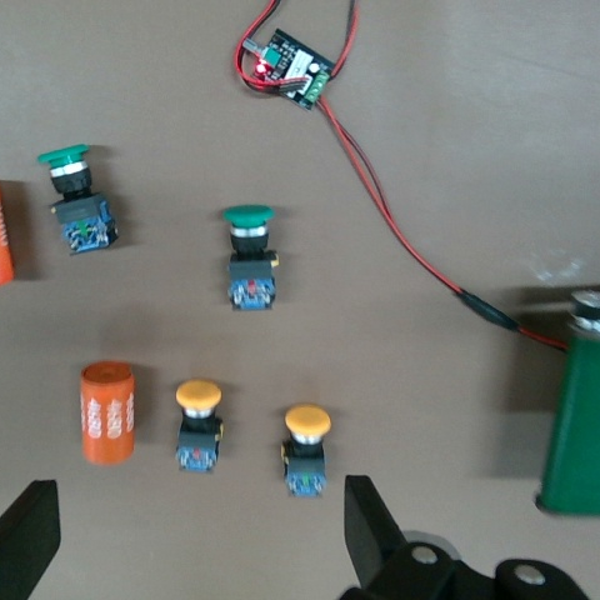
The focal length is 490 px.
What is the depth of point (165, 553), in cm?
50.7
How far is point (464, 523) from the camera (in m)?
0.47
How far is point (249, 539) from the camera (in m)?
0.49
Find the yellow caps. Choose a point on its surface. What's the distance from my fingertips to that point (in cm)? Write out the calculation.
Where the fingertips would meet: at (204, 488), depth ≈ 16.4 cm
Yellow caps: at (199, 398), depth ≈ 41.4 cm
Forward = object depth - fingertip depth = 41.4 - 16.4 = 25.0 cm
Right of the fingertips ≈ -2.0 cm
Down from the fingertips ≈ 1.7 cm
Distance = √(forward² + right² + down²) = √(25.0² + (-2.0)² + 1.7²) = 25.1 cm
